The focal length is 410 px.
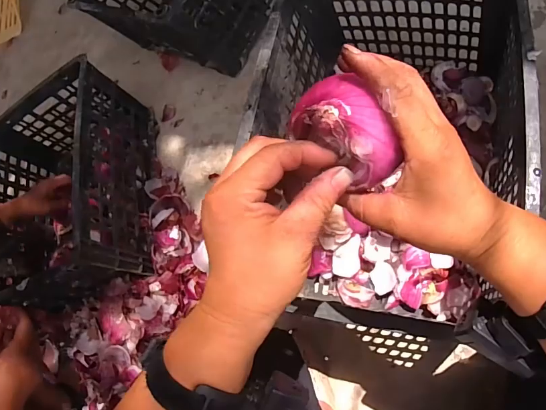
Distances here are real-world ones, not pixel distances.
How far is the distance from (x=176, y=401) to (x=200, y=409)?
16mm

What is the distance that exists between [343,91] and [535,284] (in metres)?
0.160

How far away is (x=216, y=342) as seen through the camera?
0.224 metres

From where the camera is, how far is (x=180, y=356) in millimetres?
225

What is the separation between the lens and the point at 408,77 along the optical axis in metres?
0.231

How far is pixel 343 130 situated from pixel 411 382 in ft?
1.748

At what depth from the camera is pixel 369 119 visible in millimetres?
222

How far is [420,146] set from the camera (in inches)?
8.40

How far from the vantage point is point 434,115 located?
22.7 centimetres

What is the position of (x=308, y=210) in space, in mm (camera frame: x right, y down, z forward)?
(20, 3, 230)

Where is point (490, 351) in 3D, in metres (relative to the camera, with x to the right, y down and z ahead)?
(0.154, 0.100, 0.247)

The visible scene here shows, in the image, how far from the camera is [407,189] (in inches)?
9.08

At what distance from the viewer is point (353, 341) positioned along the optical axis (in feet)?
2.137

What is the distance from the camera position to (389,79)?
0.703ft

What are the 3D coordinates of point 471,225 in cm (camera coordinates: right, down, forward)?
(11.7, 1.0, 22.3)
